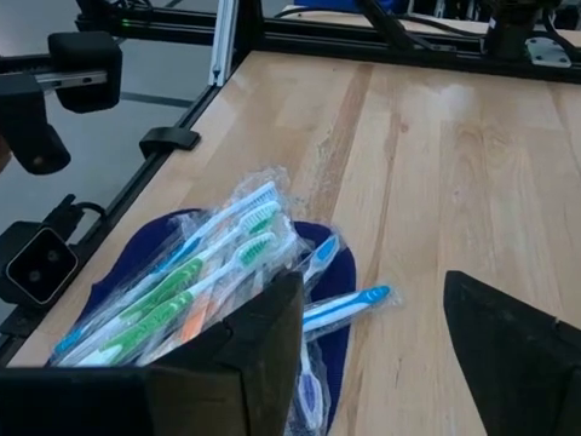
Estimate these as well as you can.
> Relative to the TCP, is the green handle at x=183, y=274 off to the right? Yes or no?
No.
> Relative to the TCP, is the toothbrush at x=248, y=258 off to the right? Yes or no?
No.
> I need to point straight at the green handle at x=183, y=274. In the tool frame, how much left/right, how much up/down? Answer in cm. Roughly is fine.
You'd move 11 cm to the left and 7 cm down.
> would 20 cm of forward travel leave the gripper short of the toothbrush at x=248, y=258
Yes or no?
No.
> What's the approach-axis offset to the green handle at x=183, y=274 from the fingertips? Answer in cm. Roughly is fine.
About 13 cm along the axis.
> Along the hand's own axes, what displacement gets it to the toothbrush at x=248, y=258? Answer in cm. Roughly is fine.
In the end effector's own frame, reaching the toothbrush at x=248, y=258 takes a move of 7 cm to the left, 6 cm down and 14 cm forward.
